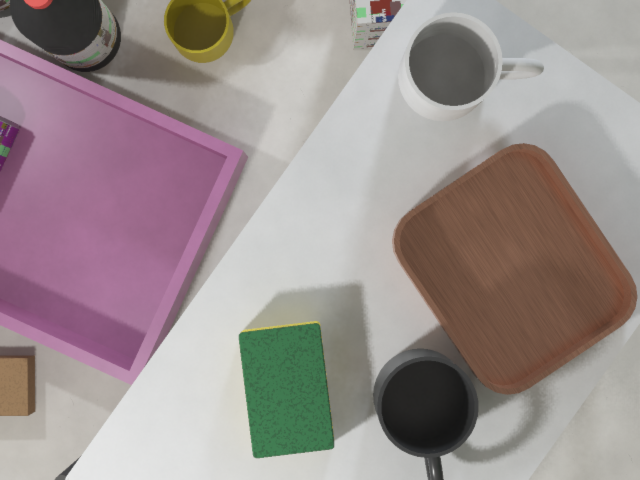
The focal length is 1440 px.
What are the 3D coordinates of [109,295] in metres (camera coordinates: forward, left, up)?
(1.783, 0.260, -0.069)

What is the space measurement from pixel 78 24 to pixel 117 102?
0.14 m

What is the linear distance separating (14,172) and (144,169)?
16.1 centimetres

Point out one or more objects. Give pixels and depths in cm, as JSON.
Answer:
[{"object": "sponge", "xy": [286, 389], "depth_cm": 111.8}, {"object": "tray", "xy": [514, 269], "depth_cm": 115.4}]

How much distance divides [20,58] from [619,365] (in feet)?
2.67

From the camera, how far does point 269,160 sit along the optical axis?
1.79 m

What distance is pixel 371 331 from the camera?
115.7cm

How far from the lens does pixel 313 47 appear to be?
178.8cm

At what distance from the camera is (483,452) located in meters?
1.16

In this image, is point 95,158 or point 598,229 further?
point 95,158

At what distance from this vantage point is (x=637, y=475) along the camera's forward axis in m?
1.78

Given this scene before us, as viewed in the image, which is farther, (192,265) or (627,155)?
(192,265)

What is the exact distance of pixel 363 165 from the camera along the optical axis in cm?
115.8

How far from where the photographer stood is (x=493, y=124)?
1158mm

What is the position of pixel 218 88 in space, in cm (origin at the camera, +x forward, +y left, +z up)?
(178.7, 12.6, 18.8)

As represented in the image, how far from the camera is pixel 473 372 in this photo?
113.5cm

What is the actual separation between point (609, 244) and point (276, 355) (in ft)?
0.90
